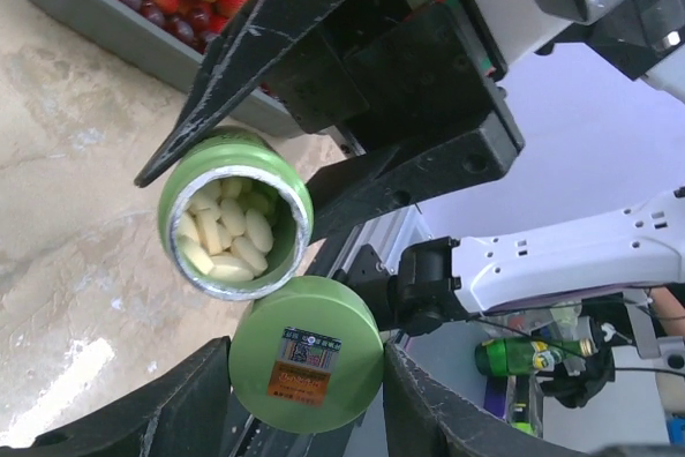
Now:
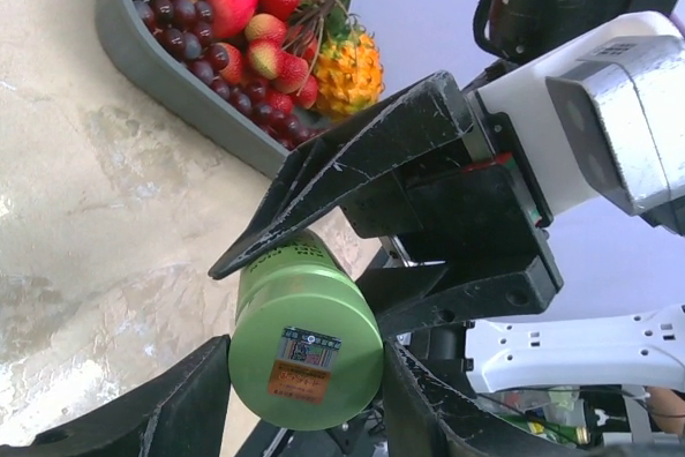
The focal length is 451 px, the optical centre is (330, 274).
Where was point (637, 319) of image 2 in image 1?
[627, 212]
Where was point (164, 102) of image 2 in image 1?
[94, 37]
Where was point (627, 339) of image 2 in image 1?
[617, 234]
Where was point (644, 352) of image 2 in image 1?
[635, 244]
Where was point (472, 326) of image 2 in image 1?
[457, 244]
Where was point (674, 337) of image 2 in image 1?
[666, 224]
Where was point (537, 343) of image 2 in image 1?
[525, 251]
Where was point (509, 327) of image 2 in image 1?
[495, 239]
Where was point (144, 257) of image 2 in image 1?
[97, 209]
